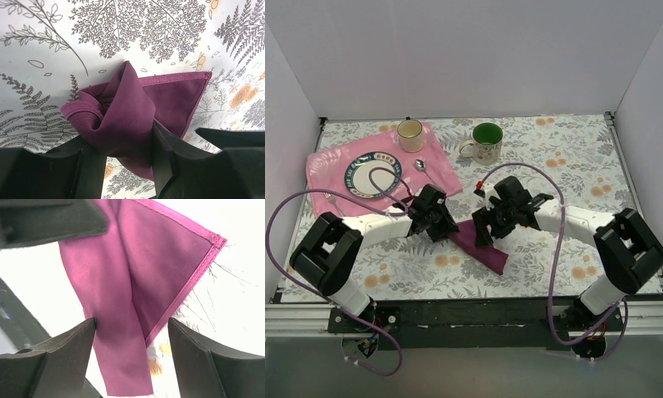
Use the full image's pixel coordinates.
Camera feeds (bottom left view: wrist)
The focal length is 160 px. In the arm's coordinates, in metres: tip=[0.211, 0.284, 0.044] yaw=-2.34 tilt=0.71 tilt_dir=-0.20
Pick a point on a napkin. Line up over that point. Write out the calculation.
Napkin: at (124, 282)
Going straight down, the gripper lands at: (143, 310)
Gap right in the picture ≈ -0.011 m
Gap up in the picture ≈ 0.033 m
Picture right, in the arm's axes = (cos(yaw), sin(yaw)) = (cos(-2.34), sin(-2.34)) = (-0.696, -0.718)
Picture up, in the arm's axes = (-sin(yaw), cos(yaw)) = (0.718, -0.696)
Move = gap right * picture right + gap up * picture up = -0.011 * (-0.696, -0.718) + 0.033 * (0.718, -0.696) = (0.031, -0.015) m
Target = tip + move = (0.211, 0.284) + (0.031, -0.015) = (0.242, 0.269) m
Distance to move = sqrt(0.031^2 + (-0.015)^2) = 0.034 m
Already lined up (within 0.02 m)? 0.034 >= 0.02, so no
